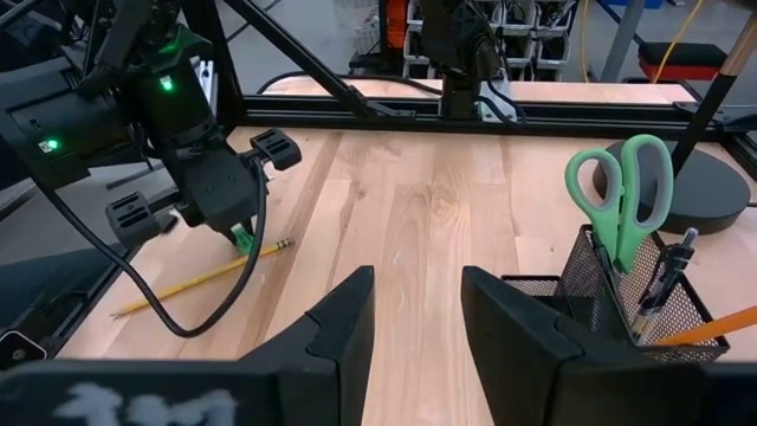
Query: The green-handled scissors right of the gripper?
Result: yes
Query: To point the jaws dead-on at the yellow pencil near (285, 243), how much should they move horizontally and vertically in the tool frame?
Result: It's 116 mm left and 124 mm down in the gripper's frame.
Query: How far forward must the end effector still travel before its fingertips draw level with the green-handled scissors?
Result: About 159 mm, forward only.
